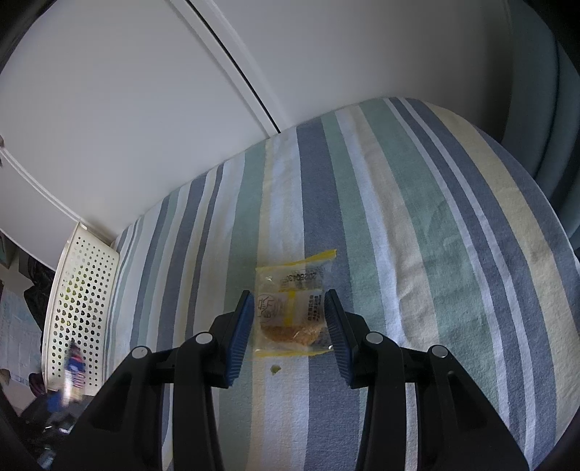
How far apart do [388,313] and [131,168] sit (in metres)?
0.37

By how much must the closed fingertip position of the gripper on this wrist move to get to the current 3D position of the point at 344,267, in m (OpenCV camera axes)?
(0.036, -0.017, 0.017)

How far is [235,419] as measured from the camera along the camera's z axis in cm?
11.8

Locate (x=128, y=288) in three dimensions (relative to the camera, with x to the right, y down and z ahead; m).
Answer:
(-0.234, 0.071, 0.258)

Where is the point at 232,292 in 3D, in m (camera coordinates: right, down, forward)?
(-0.047, 0.043, 0.176)

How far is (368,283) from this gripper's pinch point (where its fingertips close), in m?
0.05

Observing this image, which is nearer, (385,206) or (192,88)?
(385,206)

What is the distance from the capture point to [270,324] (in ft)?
0.37

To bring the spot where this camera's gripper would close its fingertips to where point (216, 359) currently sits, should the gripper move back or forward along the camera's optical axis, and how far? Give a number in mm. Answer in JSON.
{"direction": "back", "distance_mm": 59}

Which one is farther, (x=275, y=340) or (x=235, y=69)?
(x=235, y=69)

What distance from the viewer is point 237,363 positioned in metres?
0.08

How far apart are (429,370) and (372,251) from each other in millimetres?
94

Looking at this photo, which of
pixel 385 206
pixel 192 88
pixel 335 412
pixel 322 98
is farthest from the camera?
pixel 322 98

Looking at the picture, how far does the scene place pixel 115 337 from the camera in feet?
0.73

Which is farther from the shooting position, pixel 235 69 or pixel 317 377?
pixel 235 69

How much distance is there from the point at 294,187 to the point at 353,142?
0.08m

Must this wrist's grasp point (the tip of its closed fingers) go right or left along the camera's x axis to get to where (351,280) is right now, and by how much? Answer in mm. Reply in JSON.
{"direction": "right", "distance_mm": 39}

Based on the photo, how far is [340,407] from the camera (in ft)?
0.33

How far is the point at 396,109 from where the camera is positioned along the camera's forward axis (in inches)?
7.95

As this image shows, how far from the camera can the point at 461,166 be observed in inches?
5.44

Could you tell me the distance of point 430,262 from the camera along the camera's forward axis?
12.1 centimetres

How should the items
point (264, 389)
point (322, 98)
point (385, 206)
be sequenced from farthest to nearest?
point (322, 98)
point (385, 206)
point (264, 389)

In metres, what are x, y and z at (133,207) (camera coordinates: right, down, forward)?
(-0.283, -0.058, 0.331)

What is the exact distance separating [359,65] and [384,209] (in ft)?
0.62

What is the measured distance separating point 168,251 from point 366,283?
0.749ft

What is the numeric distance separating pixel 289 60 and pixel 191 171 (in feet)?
0.68

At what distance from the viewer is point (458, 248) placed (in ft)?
0.38
